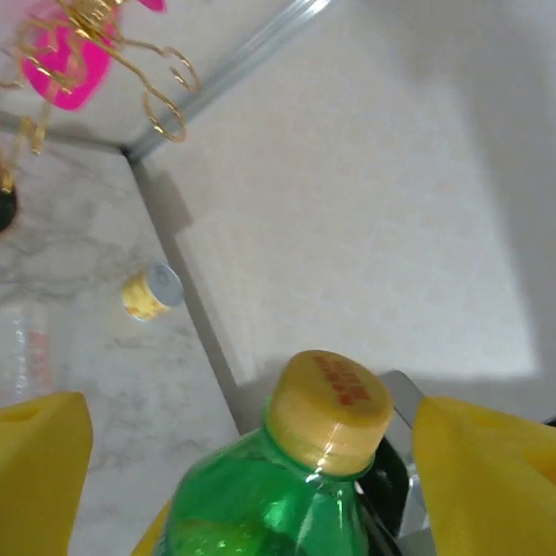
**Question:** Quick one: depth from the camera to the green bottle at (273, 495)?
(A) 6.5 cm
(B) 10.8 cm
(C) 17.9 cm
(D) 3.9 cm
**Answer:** B

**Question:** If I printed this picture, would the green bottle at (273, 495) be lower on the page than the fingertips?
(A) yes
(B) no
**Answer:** A

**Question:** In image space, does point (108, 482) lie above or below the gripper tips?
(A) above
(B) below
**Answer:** B

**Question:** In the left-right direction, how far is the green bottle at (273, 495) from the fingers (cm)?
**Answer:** 0.5 cm to the right.

